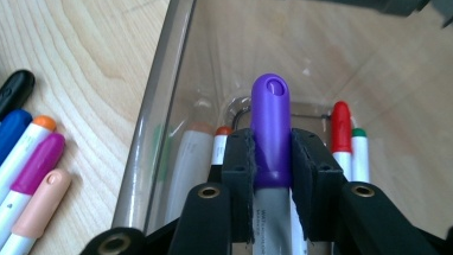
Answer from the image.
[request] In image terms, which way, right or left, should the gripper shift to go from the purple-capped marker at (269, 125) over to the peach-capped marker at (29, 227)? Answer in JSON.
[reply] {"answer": "left"}
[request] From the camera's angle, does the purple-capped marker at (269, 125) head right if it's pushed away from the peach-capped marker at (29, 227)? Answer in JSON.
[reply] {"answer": "yes"}
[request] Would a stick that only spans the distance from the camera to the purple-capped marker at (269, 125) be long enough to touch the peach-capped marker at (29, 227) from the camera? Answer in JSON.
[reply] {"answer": "no"}
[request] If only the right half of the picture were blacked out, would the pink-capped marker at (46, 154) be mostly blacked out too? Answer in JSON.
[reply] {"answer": "no"}
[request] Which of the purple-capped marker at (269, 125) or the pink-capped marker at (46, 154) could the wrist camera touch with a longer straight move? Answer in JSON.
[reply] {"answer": "the pink-capped marker"}
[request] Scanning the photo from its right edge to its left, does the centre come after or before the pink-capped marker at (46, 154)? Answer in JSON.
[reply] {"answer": "before"}
